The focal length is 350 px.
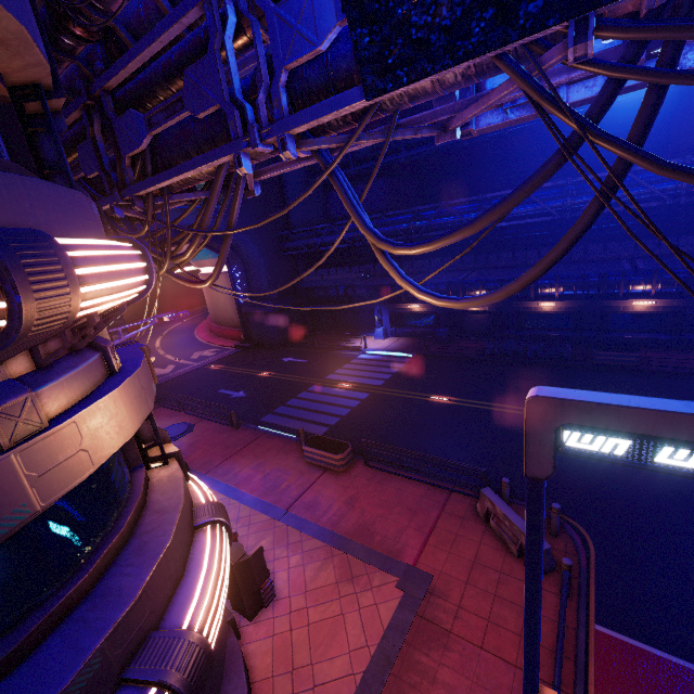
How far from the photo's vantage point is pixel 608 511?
35.9 ft

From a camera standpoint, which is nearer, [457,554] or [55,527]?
[55,527]

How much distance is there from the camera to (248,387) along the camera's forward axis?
998 inches

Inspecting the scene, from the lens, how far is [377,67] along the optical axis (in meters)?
4.23

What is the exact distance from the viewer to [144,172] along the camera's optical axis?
857 cm

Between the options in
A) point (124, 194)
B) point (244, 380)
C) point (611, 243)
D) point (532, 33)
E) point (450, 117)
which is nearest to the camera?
point (532, 33)

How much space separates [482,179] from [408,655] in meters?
36.8

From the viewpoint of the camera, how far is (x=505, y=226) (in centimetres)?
2412

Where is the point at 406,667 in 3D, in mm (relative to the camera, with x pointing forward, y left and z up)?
(7602, -1295, -7020)

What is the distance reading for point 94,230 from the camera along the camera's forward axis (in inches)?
178

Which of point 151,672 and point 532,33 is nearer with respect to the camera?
point 532,33

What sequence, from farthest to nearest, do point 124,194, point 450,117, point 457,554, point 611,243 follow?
1. point 611,243
2. point 457,554
3. point 124,194
4. point 450,117

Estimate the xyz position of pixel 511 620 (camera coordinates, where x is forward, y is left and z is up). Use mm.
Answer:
(8188, -3876, -6460)

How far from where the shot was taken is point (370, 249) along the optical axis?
30.6 m

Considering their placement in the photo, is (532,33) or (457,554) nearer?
(532,33)

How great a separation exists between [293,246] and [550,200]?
839 inches

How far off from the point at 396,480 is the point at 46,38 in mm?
14179

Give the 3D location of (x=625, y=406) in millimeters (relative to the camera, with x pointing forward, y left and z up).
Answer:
(3158, -2531, -538)

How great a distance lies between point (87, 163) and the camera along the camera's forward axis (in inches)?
352

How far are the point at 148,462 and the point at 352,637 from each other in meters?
6.39

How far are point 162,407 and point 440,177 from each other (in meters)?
33.3

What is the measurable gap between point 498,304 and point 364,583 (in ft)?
71.7

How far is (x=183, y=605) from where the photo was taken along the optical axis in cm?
465
